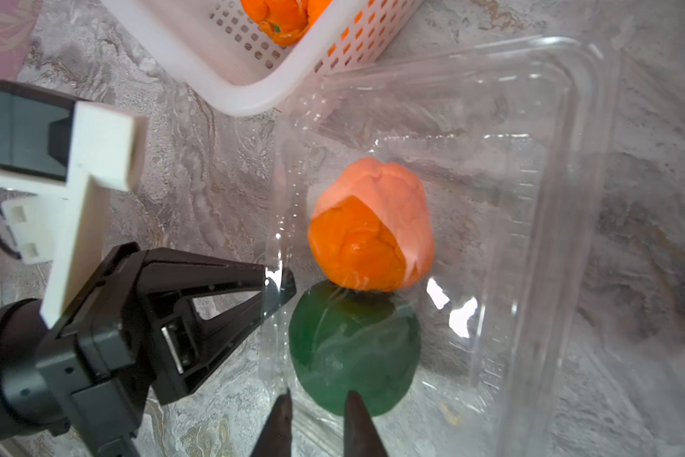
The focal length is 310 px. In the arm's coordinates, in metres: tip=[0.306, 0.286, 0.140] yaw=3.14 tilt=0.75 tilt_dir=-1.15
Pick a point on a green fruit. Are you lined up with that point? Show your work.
Green fruit: at (355, 332)
Going straight down, the gripper lands at: (354, 376)
Gap right in the image: about 0.001 m
Gap up in the image: about 0.018 m
Image right, in the arm's axes = (cos(yaw), sin(yaw)) = (cos(3.14), sin(3.14)) = (-1.000, 0.002)
Image up, in the arm's axes = (-sin(yaw), cos(yaw)) = (-0.002, -1.000)
Move = gap right * image right + gap up * image up = 0.001 * (-1.000, 0.002) + 0.018 * (-0.002, -1.000) = (-0.001, -0.018) m
New position = tip + move = (0.306, 0.286) + (-0.001, -0.018) = (0.305, 0.268) m
Distance to move = sqrt((-0.001)^2 + (-0.018)^2) = 0.018 m
Lined up (within 0.02 m)? 0.018 < 0.02, so yes
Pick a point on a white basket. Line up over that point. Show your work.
White basket: at (174, 6)
Going straight down, the gripper lands at: (354, 376)
Gap right in the image: about -0.171 m
Gap up in the image: about 0.281 m
Image right, in the arm's axes = (cos(yaw), sin(yaw)) = (cos(3.14), sin(3.14)) = (-1.000, 0.002)
Image up, in the arm's axes = (-sin(yaw), cos(yaw)) = (-0.002, -1.000)
Move = gap right * image right + gap up * image up = -0.171 * (-1.000, 0.002) + 0.281 * (-0.002, -1.000) = (0.170, -0.281) m
New position = tip + move = (0.306, 0.286) + (0.170, -0.281) = (0.476, 0.005) m
Distance to move = sqrt(0.170^2 + (-0.281)^2) = 0.328 m
Lined up before moving (within 0.02 m)? 0.328 >= 0.02, so no
